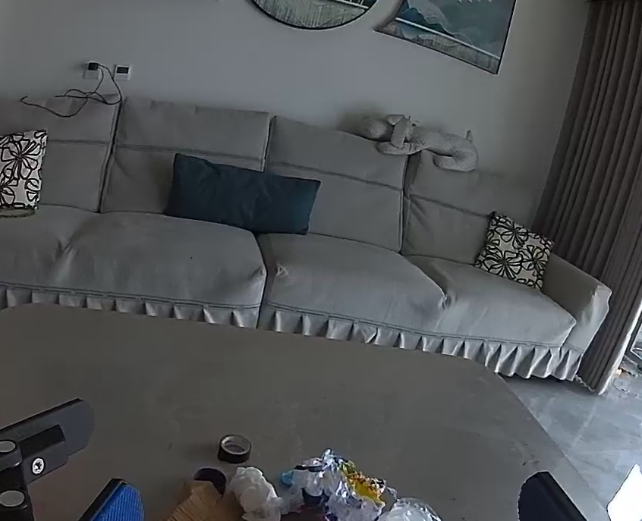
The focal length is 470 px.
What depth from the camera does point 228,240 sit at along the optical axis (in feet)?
5.848

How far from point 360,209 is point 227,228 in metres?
0.687

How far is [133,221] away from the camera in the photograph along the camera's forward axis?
1.756 meters

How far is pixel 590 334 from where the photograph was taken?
2.072m

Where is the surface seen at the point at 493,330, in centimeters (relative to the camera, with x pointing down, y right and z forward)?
(28.4, 75.1, 191.2)

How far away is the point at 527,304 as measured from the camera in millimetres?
1953

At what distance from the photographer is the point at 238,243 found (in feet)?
5.810

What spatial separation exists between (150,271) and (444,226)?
149.7 cm

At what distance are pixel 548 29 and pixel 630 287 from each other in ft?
5.579

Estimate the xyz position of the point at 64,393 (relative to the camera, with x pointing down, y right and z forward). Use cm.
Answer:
(20.5, -43.3, 67.3)

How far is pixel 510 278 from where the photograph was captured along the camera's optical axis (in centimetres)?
225.0

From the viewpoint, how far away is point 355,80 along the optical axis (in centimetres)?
238.4

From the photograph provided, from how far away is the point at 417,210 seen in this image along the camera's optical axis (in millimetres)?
2360

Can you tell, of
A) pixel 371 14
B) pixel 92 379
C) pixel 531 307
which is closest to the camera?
pixel 92 379

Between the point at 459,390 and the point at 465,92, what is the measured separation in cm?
207.3

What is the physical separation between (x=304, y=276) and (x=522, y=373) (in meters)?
1.182

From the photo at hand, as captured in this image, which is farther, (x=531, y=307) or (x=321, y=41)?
(x=321, y=41)

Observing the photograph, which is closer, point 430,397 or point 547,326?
point 430,397

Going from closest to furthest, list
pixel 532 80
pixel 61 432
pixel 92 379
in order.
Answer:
pixel 61 432
pixel 92 379
pixel 532 80

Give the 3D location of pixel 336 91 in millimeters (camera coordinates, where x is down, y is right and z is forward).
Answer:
(-912, 78, 2379)

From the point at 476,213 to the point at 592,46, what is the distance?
59.51 inches

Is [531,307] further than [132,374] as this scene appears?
Yes

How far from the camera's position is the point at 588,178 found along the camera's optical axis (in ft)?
8.026
